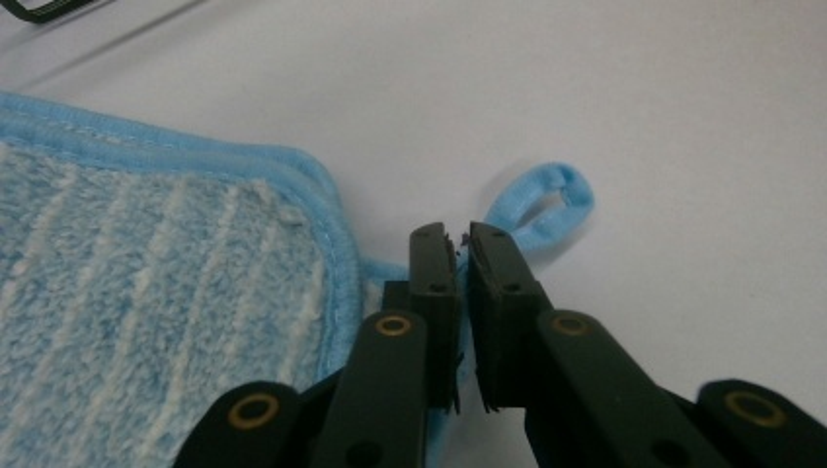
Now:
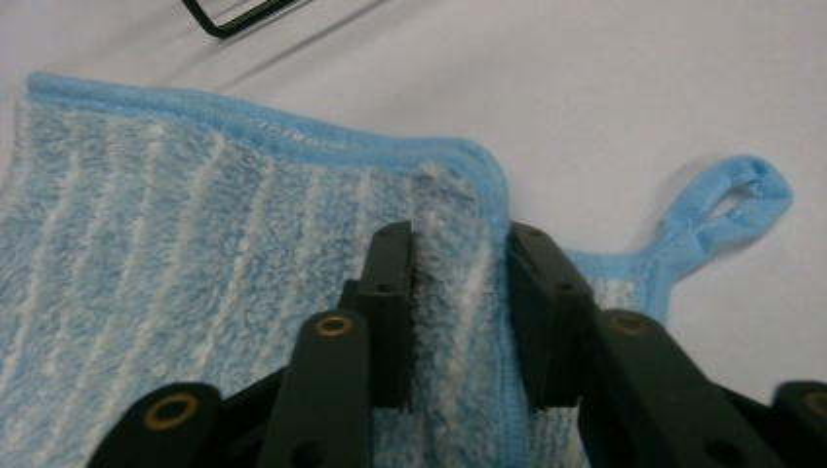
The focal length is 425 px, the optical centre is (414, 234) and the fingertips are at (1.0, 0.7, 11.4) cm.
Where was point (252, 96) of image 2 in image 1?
[62, 94]
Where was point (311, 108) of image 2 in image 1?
[133, 107]
